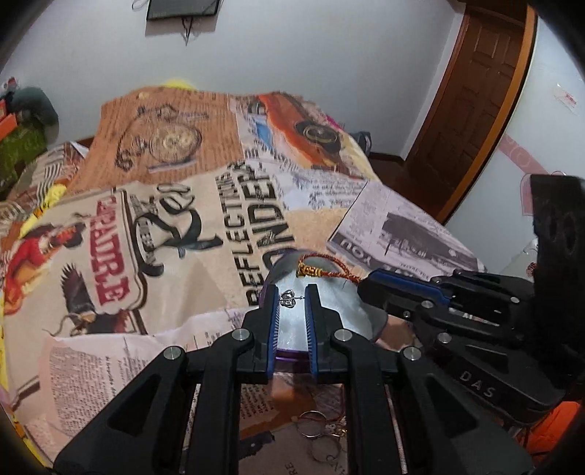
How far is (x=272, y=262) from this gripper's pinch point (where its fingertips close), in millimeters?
90

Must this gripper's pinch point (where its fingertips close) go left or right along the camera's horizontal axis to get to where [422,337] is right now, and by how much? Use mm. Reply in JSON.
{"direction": "right", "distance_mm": 60}

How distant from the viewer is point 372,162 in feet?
6.323

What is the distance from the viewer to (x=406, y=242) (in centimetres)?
28.1

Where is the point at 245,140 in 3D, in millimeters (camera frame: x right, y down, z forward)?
(-109, -217, 472)

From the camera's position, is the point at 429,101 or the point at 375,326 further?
the point at 429,101

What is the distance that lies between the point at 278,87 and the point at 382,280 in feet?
4.859

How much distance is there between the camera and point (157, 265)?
0.588 ft

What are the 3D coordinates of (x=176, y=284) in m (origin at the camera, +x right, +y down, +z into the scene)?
(-0.101, 0.042, 0.173)

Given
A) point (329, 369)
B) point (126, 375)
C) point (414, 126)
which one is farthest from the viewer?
point (414, 126)

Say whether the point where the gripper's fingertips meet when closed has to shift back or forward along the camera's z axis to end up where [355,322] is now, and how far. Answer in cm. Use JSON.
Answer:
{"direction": "forward", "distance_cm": 2.3}

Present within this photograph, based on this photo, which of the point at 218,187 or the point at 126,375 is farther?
the point at 218,187

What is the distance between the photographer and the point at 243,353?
2.78 inches

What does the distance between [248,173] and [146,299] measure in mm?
207

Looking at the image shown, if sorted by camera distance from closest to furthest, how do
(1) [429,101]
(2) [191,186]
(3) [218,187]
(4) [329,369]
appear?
1. (4) [329,369]
2. (3) [218,187]
3. (2) [191,186]
4. (1) [429,101]

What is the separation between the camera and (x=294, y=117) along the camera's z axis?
2.170ft

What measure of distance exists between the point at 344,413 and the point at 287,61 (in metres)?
1.557

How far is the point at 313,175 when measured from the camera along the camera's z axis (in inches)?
13.10

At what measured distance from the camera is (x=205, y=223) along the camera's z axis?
0.729ft

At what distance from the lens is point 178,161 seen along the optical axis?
0.418 metres

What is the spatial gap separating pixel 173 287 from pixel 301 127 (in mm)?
625

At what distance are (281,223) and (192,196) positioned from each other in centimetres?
12.7

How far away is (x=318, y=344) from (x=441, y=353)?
57mm

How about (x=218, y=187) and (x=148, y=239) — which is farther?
(x=218, y=187)

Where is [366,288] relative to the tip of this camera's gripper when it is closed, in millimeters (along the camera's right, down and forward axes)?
(46, -2, 4)

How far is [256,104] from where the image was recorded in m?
0.677

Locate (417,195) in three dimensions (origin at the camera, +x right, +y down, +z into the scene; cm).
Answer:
(107.9, -35.3, 172.9)
